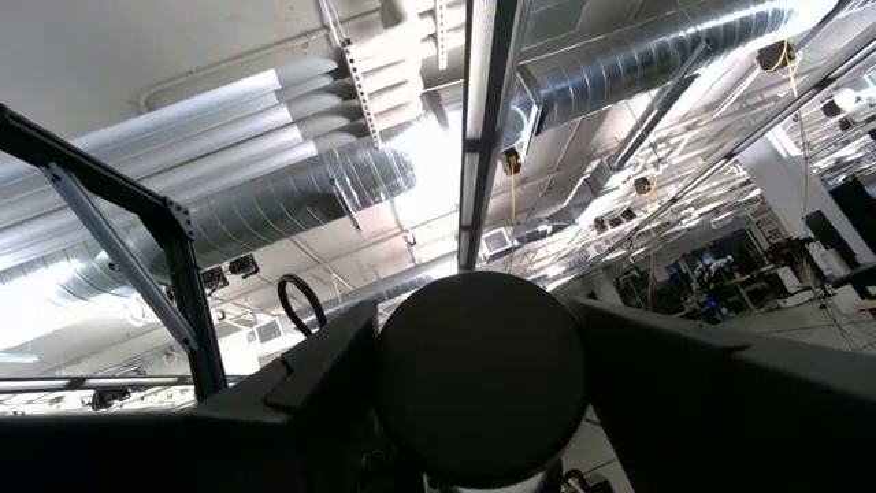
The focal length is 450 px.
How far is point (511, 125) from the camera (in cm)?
288.7
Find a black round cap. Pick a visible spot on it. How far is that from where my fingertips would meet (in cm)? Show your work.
Where the fingertips would meet: pixel (479, 318), depth ≈ 10.9 cm
Black round cap: pixel (482, 403), depth ≈ 8.9 cm
Forward = object depth - fingertip depth = 8.9 - 10.9 = -2.0 cm
Right of the fingertips ≈ -0.1 cm
Down from the fingertips ≈ 1.4 cm
Total distance = √(forward² + right² + down²) = √((-2.0)² + (-0.1)² + 1.4²) = 2.4 cm
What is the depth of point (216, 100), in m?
2.084
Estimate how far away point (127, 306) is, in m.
3.342
